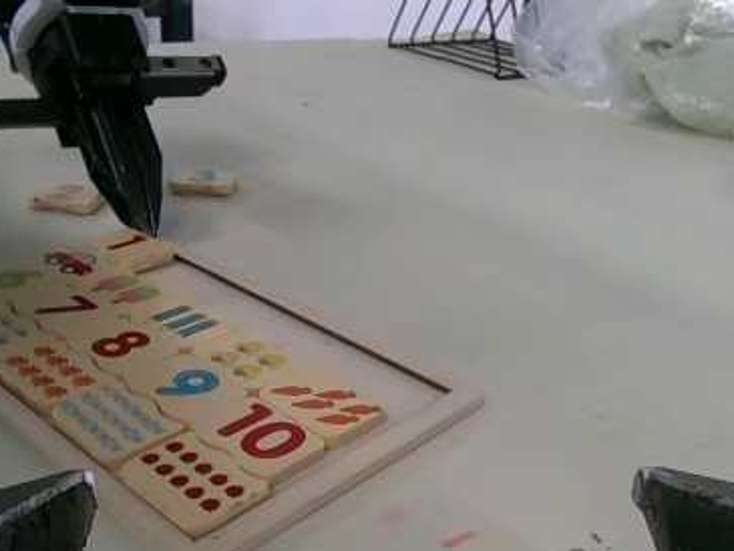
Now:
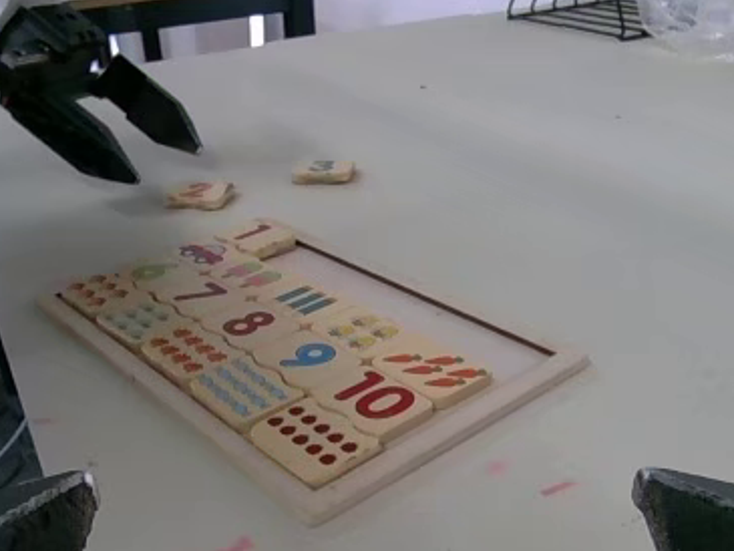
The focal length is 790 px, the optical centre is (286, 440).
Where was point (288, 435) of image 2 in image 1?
[165, 475]
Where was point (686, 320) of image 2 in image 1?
[577, 361]
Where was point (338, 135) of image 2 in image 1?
[220, 146]
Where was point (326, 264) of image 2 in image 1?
[208, 282]
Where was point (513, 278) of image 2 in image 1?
[404, 308]
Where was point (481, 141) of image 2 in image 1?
[366, 164]
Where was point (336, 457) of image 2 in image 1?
[220, 502]
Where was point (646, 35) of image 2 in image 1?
[520, 76]
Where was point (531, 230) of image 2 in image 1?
[420, 258]
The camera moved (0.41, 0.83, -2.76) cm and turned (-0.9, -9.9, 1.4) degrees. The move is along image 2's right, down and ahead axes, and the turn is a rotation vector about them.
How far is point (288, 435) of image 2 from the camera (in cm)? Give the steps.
Match in image 1: (165, 475)
Lens distortion: small
Without the rotation = (165, 475) rotated by (0.9, 9.9, -1.4) degrees = (303, 463)
Shift in y = 463 - 435 = 28 px
Pixels from centre = 463 - 440 = 23 px
Depth = (focal length * move down - pixels from centre * move ahead) / shift = (790 * 0.83 - 23 * (-2.76)) / 28 = (655.7 - (-63.48)) / 28 = 719.18 / 28 = 25.7 cm
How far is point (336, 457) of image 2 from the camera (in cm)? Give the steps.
Match in image 1: (220, 502)
Lens distortion: small
Without the rotation = (220, 502) rotated by (0.9, 9.9, -1.4) degrees = (358, 489)
Shift in y = 489 - 457 = 32 px
Pixels from centre = 489 - 440 = 49 px
Depth = (focal length * move down - pixels from centre * move ahead) / shift = (790 * 0.83 - 49 * (-2.76)) / 32 = (655.7 - (-135.24)) / 32 = 790.94 / 32 = 24.7 cm
